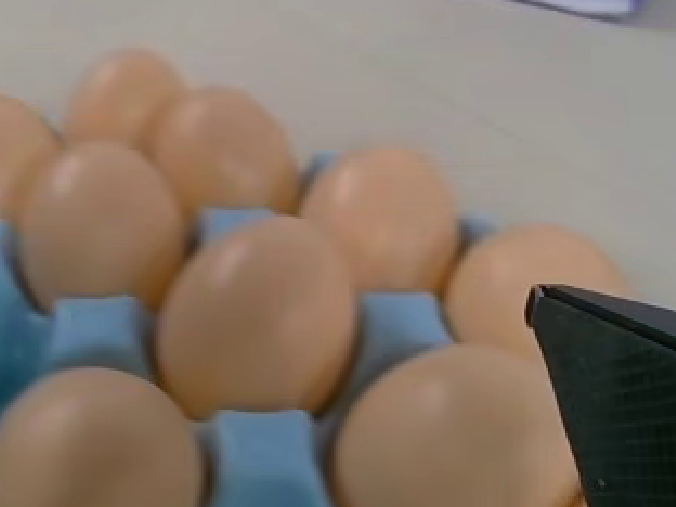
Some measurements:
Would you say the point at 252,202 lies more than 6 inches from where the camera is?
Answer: Yes.
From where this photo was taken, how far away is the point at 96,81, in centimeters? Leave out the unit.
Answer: 25.6
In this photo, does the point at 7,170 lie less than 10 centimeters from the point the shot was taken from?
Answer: No.
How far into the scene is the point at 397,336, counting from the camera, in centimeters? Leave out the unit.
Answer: 18.8
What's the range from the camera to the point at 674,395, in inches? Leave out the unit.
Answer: 3.2
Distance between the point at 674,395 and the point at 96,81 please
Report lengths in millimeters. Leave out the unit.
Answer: 214
